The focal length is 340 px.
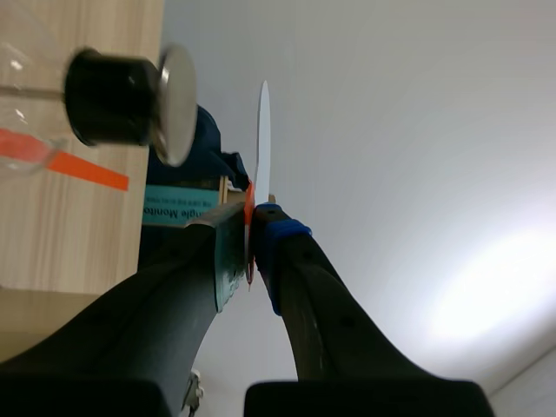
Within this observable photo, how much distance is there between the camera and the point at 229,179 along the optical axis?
616mm

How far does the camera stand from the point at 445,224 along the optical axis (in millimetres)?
1231

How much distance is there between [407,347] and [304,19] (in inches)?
64.26

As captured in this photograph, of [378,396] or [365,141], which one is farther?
[365,141]

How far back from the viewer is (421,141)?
1057 millimetres

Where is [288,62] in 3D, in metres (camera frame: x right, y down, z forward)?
(0.015, -0.399, 0.936)

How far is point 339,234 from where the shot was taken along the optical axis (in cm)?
128.1

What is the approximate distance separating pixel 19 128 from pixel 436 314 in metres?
1.69

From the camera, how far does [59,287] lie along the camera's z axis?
318 millimetres

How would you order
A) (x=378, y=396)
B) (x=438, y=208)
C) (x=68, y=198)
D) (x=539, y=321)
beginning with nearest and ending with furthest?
(x=378, y=396) → (x=68, y=198) → (x=438, y=208) → (x=539, y=321)

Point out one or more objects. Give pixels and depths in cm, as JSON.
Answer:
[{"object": "round metal cap", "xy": [176, 103], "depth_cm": 14.4}, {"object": "grey wall", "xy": [391, 103], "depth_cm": 99.5}]

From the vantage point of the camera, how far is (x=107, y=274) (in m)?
0.41

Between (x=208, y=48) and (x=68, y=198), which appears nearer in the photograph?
(x=68, y=198)

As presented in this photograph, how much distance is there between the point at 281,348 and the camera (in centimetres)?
184.4

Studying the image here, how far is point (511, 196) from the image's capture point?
1.16 metres

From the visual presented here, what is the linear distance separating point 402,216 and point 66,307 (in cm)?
115.7

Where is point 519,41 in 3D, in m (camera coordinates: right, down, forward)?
(0.642, -0.449, 0.911)

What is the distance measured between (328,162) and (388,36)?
1.298 ft
